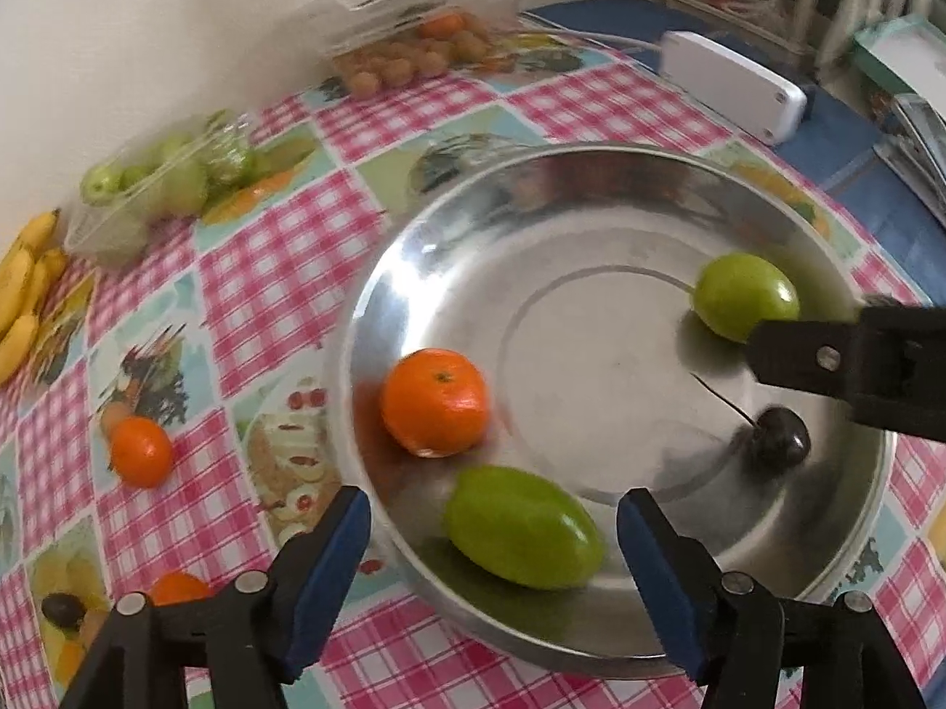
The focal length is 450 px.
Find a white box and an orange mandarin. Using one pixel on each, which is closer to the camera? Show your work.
White box: pixel (737, 81), depth ~ 23.3 cm
Orange mandarin: pixel (435, 401), depth ~ 15.2 cm
Depths: 15.2 < 23.3
Answer: orange mandarin
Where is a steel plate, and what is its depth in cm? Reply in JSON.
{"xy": [628, 212], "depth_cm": 21.6}
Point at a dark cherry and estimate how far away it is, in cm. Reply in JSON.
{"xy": [782, 435], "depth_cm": 14.2}
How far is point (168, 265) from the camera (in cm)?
25.7
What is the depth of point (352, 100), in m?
0.329
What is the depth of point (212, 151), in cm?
24.7
